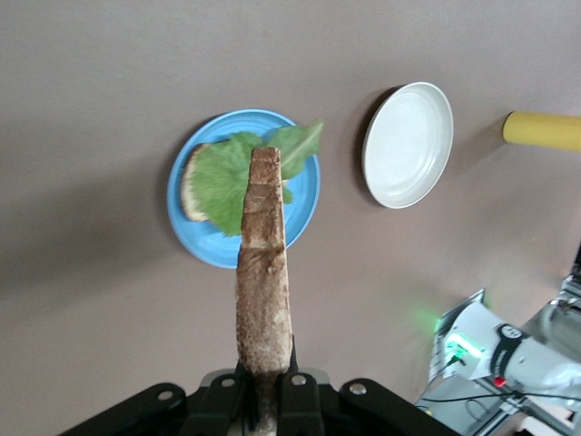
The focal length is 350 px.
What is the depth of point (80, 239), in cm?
36.6
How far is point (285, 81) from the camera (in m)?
0.432
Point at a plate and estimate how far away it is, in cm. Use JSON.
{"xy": [410, 132], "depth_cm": 57.1}
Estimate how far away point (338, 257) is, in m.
0.585
